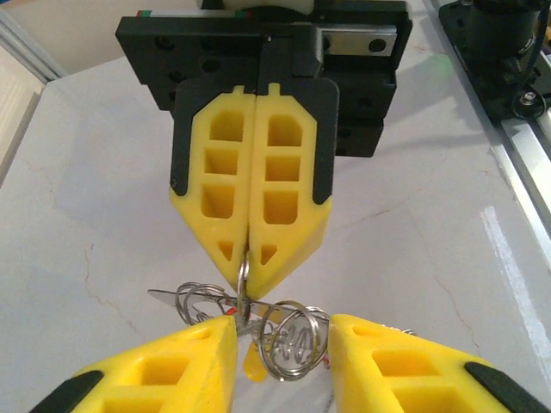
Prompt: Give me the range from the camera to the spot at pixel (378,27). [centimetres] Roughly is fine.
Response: 12 cm

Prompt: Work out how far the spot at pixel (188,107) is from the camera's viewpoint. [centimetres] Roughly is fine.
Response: 11 cm

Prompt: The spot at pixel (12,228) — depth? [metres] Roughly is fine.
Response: 0.50 m

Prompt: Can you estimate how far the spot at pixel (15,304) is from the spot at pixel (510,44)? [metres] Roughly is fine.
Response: 0.65 m

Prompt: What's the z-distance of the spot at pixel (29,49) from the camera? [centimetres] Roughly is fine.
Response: 67 cm

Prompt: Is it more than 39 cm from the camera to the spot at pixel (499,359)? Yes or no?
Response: no

